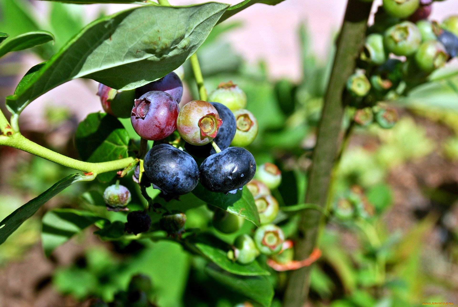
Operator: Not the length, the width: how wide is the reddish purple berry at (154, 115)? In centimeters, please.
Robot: Roughly 1.3 cm.
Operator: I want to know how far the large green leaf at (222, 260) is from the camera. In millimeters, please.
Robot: It's about 178 mm away.
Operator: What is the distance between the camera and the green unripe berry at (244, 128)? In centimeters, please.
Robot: It's about 16.1 cm away.
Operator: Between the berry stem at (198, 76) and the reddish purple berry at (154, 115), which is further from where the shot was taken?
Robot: I'd go with the berry stem.
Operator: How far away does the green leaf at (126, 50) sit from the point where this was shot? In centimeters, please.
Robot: It's 13.0 cm away.
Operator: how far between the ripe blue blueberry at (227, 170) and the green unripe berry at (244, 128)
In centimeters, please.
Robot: Looks like 3.1 cm.
